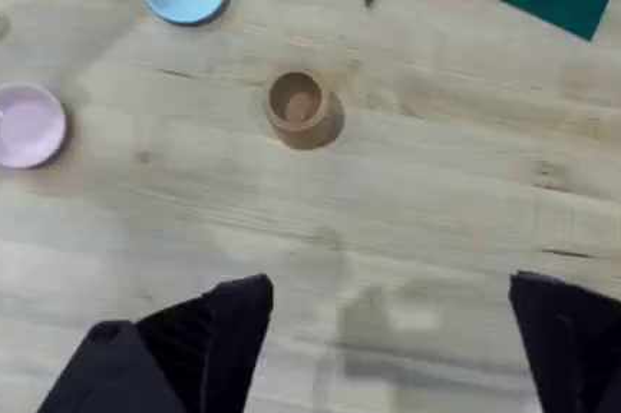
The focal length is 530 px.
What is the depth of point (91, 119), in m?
0.48
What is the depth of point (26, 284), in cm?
46.9
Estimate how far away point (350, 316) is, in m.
0.48
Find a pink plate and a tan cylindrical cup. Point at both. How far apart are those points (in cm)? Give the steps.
Pink plate: at (23, 115), depth ≈ 47.8 cm
Tan cylindrical cup: at (303, 108), depth ≈ 46.8 cm
Gap in the image plane ≈ 25.7 cm
Depth gap = 47.8 - 46.8 = 1.0 cm
Straight-line distance = √(gap in the image plane² + depth gap²) = √(25.7² + 1.0²) = 25.7 cm
